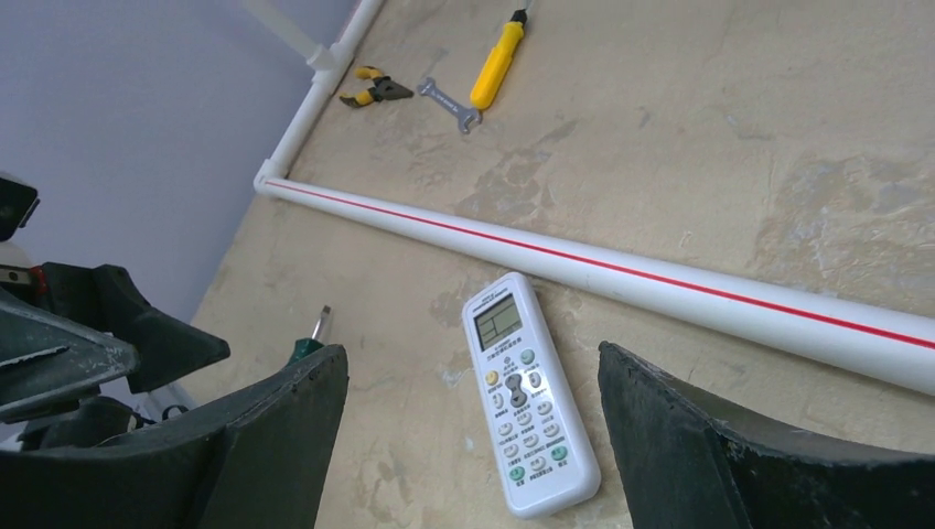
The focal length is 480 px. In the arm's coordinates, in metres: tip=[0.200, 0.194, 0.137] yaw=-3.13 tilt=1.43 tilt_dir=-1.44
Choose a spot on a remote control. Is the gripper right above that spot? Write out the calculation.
Remote control: at (547, 462)
Going straight down, the gripper lands at: (638, 431)
Gap right in the image: about -0.037 m
Gap up in the image: about -0.013 m
Image right, in the arm's axes = (cos(yaw), sin(yaw)) = (cos(-3.13), sin(-3.13)) = (-1.000, -0.012)
Image up, in the arm's axes = (-sin(yaw), cos(yaw)) = (0.012, -1.000)
Move = gap right * image right + gap up * image up = -0.037 * (-1.000, -0.012) + (-0.013) * (0.012, -1.000) = (0.037, 0.013) m
Target = tip + move = (0.200, 0.194) + (0.037, 0.013) = (0.237, 0.207) m
Distance to move = sqrt(0.037^2 + 0.013^2) = 0.039 m
Lined up (within 0.02 m)? 0.039 >= 0.02, so no
